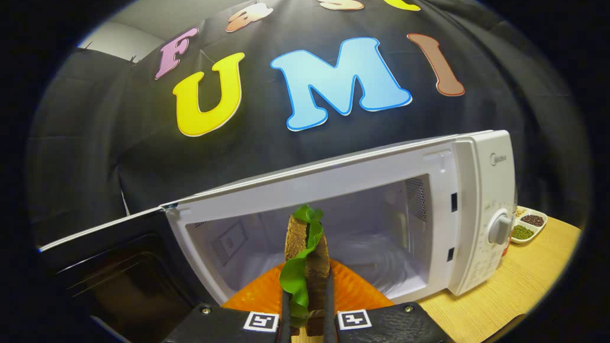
Q1. Which is further into the scene, the surface at column 265, row 60 or the orange plate at column 362, row 295?
A1. The surface at column 265, row 60

Q2. Let me know the depth of the surface at column 373, row 116.
A2. 18.2 inches

Q3. camera to the surface at column 185, row 265 longer than camera to the surface at column 356, row 311?
A3. Yes

Q4. Who's closer to the camera, the surface at column 442, row 109 or the surface at column 255, row 197?
A4. The surface at column 255, row 197

Q5. In this picture, how far from the camera is the surface at column 440, row 151?
A5. 5.8 inches

